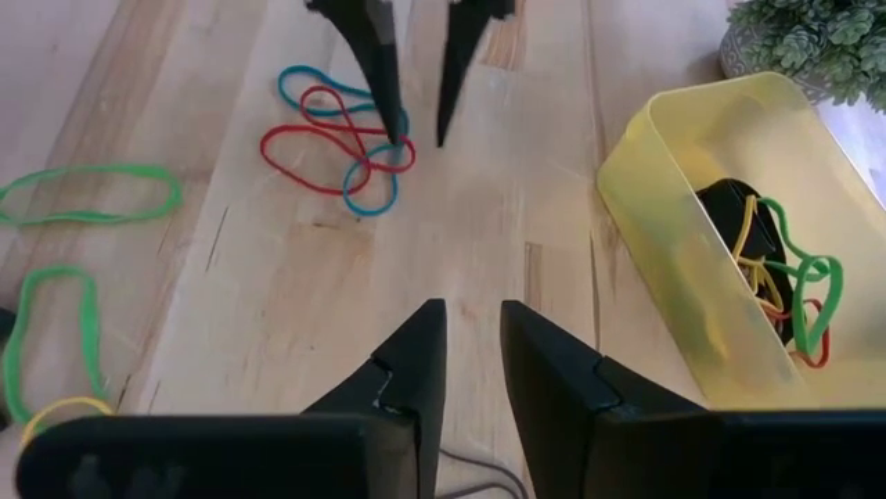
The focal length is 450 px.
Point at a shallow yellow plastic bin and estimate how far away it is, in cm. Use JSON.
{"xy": [737, 129], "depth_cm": 31.0}
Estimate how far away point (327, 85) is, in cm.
27.4
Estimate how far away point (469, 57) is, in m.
0.21
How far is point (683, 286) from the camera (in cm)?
24.7
